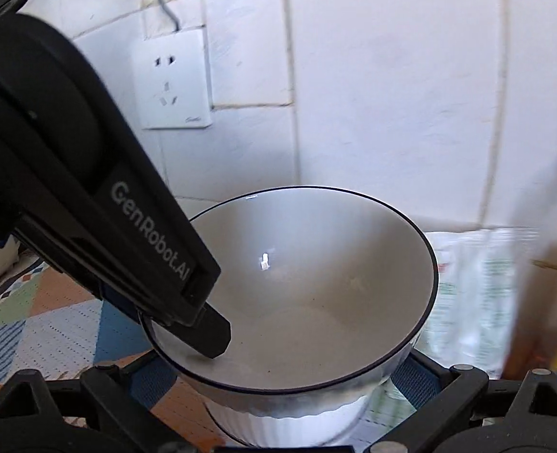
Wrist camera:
1. What is the depth value of the point at x=520, y=96?
19.0 centimeters
2. Tell me how far into the scene the point at x=491, y=212 sits, measured from the camera.
23.6 centimeters
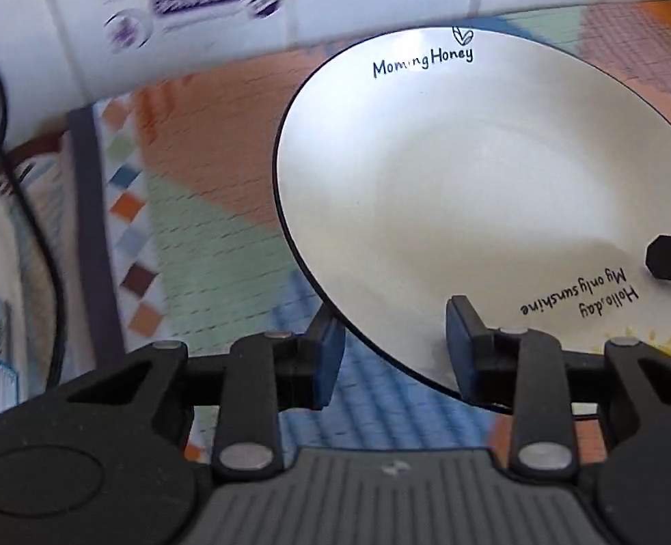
3. What is the depth value of the point at x=633, y=372?
7.6 centimeters
4. Tell me how far into the scene the point at x=24, y=279 sits, measured from the camera.
27.6 centimeters
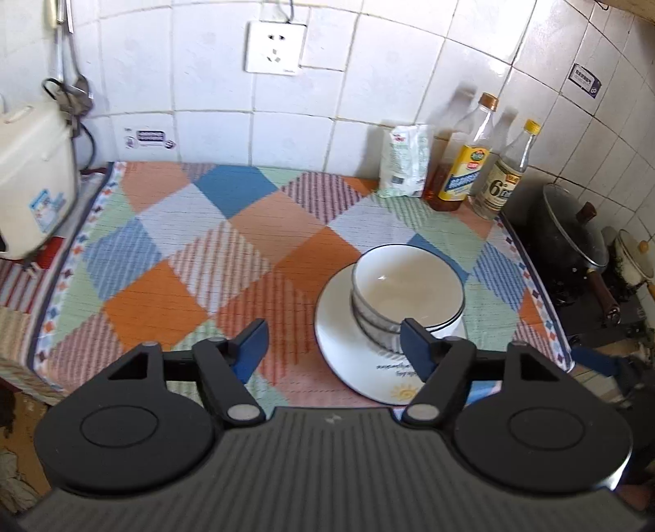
5. What is the depth value of the point at x=489, y=225?
62.0 centimeters
6. Tell me how far into the scene the point at x=291, y=382 sits, measured from the camera.
33.3 centimeters
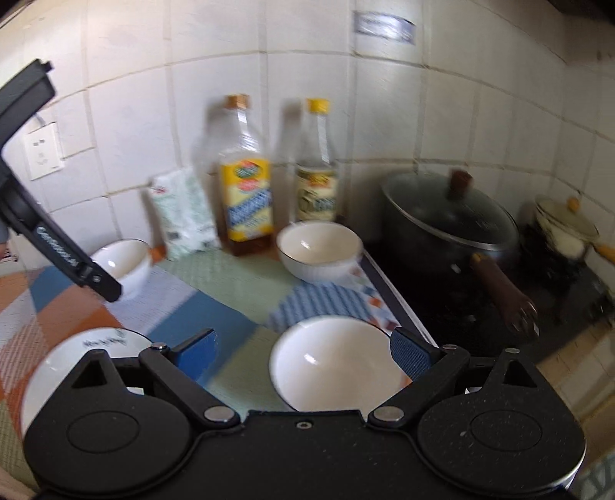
7. What is the depth value of the point at x=127, y=190?
41.8 centimeters
8. Tell me how far into the scene the point at x=400, y=419 sits, measured from the camera.
5.3 centimeters
